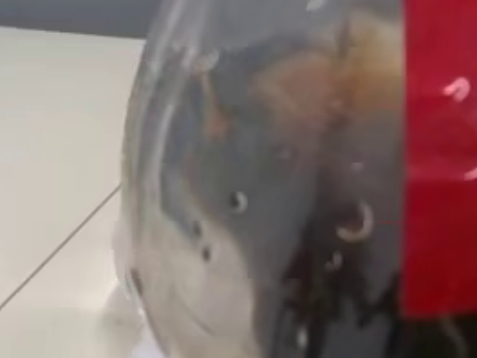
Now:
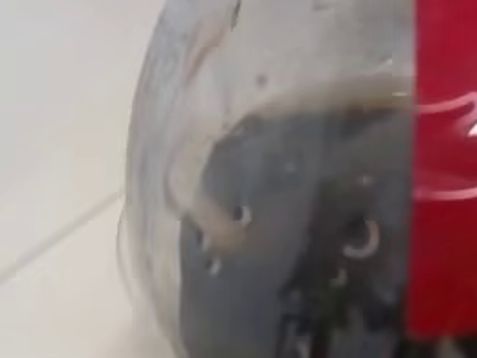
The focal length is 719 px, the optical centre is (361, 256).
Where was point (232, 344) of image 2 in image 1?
on the gripper
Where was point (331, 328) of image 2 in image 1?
on the gripper
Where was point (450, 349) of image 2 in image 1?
on the gripper
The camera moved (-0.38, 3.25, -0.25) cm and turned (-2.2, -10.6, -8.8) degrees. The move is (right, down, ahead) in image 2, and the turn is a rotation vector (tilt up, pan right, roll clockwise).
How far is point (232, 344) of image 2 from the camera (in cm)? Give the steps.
In image 1: it moves with the camera, so can't triangulate
Depth by eye ~ 8.6 cm
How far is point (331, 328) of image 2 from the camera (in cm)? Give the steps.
In image 1: it moves with the camera, so can't triangulate
Depth by eye ~ 7.8 cm
